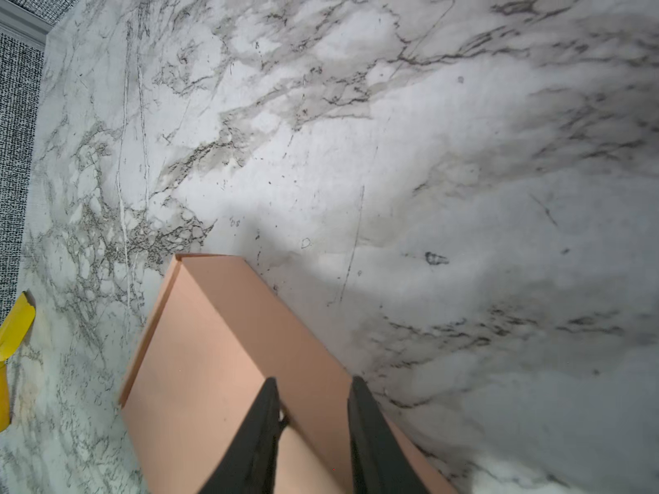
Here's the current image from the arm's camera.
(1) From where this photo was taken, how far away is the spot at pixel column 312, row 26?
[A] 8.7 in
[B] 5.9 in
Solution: [B]
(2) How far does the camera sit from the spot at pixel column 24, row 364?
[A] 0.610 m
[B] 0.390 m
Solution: [B]
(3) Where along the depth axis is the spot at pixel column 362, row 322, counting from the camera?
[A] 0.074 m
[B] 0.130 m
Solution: [B]
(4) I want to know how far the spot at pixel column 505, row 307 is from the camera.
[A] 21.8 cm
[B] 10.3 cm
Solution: [B]
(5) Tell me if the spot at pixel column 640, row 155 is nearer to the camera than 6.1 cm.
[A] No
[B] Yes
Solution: [A]
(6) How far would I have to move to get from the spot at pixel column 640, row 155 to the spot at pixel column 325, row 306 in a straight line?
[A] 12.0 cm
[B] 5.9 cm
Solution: [A]
